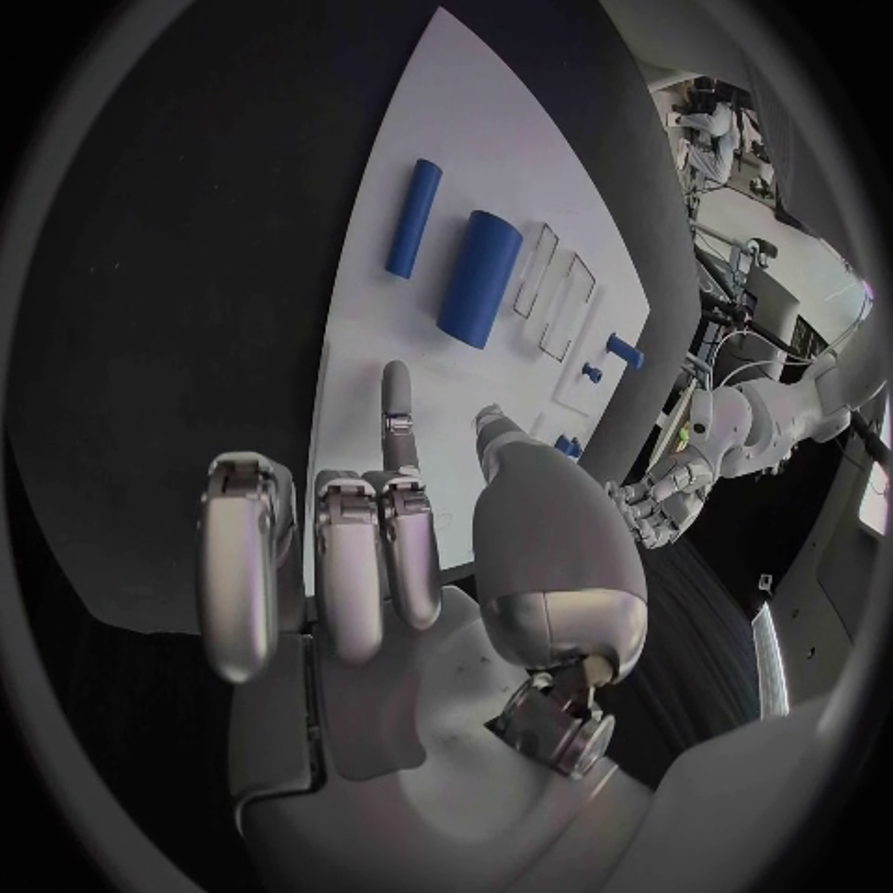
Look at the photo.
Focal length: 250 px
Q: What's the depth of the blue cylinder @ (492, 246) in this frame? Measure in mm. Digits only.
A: 112
